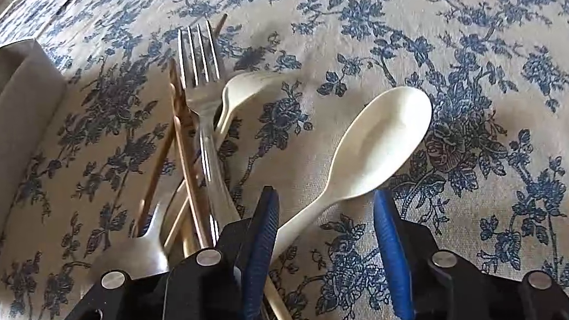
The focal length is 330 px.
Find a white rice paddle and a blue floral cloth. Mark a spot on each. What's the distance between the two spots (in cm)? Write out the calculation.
White rice paddle: at (387, 131), depth ≈ 15.2 cm
Blue floral cloth: at (557, 160), depth ≈ 14.5 cm
Gap in the image plane ≈ 10.0 cm
Depth gap = 15.2 − 14.5 = 0.7 cm
Straight-line distance = √(gap in the image plane² + depth gap²) = √(10.0² + 0.7²) = 10.0 cm
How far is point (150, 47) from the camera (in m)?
0.232
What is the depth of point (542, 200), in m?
0.134
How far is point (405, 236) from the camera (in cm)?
8.9
